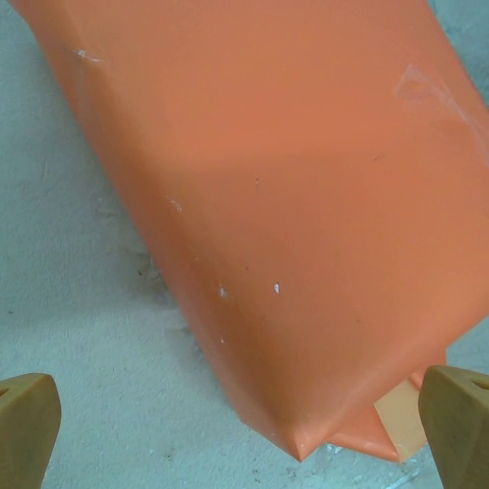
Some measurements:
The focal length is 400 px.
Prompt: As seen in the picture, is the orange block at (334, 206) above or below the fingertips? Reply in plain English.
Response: In the picture, the orange block at (334, 206) is above the fingertips.

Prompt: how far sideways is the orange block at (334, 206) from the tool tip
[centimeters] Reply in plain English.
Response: Close to 3.5 centimetres right.

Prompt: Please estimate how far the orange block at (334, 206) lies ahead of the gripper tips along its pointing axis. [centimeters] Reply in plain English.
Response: Looks like 6.1 centimetres.

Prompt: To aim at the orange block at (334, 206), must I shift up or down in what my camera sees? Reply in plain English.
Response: Up, in its own frame.

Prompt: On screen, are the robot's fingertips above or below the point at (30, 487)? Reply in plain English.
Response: In the photo, the robot's fingertips are above the point at (30, 487).

